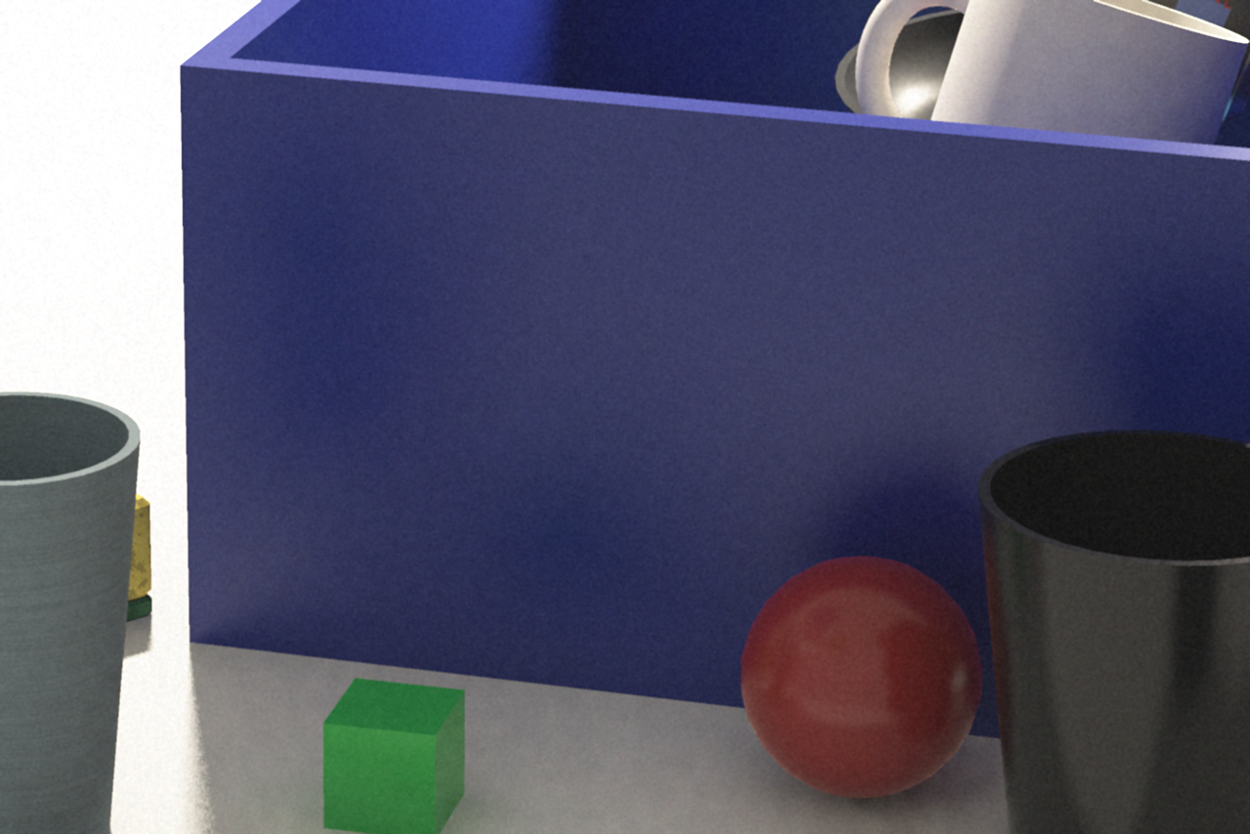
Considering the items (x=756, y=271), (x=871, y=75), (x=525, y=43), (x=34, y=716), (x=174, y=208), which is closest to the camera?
(x=34, y=716)

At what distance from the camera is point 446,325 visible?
4.081ft

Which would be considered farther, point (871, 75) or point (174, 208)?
point (174, 208)

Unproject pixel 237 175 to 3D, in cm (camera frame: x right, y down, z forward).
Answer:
(-10.5, -6.6, 124.4)

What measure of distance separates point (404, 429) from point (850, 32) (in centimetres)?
39.2

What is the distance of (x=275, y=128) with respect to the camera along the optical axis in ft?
4.058

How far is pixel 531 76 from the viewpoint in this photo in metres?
1.565

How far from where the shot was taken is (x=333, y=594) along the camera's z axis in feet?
4.201

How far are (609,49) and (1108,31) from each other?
364 millimetres

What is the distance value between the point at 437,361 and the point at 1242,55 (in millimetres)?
255

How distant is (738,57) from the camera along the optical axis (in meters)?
1.610

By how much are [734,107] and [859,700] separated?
0.531ft

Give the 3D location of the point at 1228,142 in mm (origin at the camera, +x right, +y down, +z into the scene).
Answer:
(208, -95, 1577)

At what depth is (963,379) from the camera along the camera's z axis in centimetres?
121.2

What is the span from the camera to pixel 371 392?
1.256 m

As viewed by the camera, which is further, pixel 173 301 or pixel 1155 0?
pixel 173 301

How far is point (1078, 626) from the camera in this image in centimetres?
109.8
